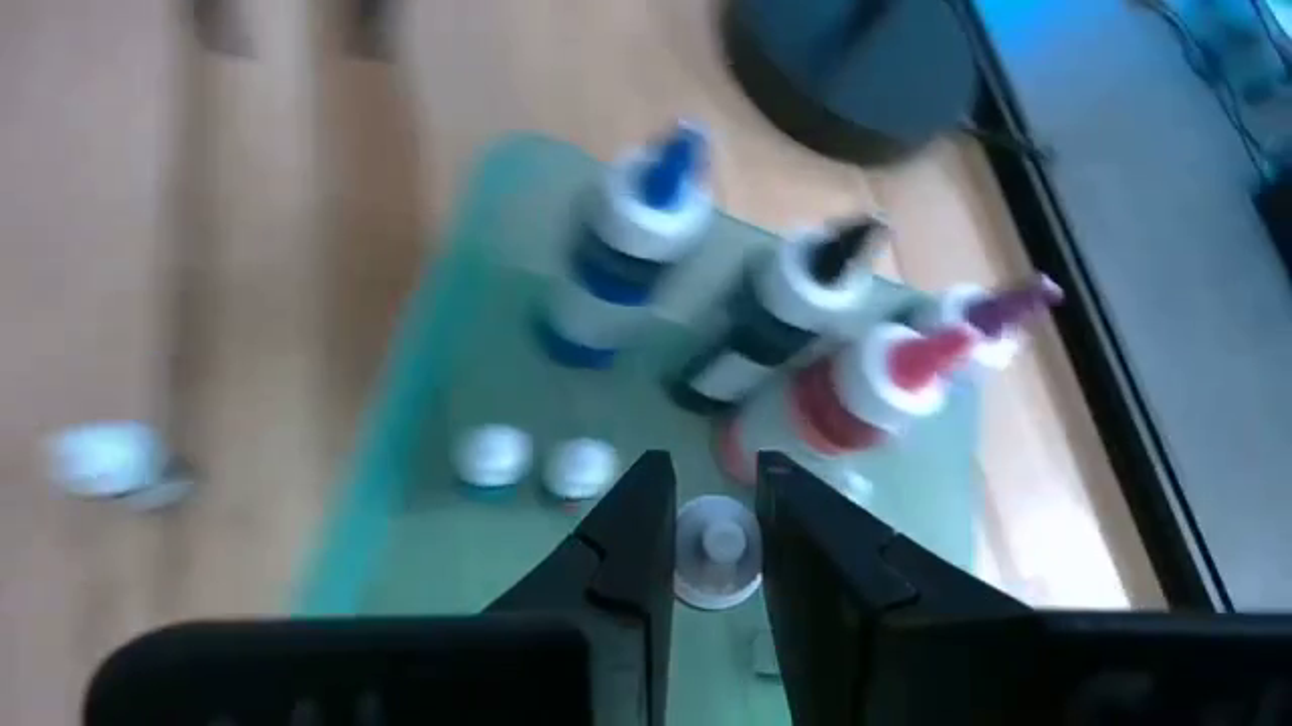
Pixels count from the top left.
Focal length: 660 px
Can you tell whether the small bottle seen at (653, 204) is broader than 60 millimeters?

nope

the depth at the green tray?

220 millimeters

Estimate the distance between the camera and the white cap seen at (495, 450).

214 millimeters

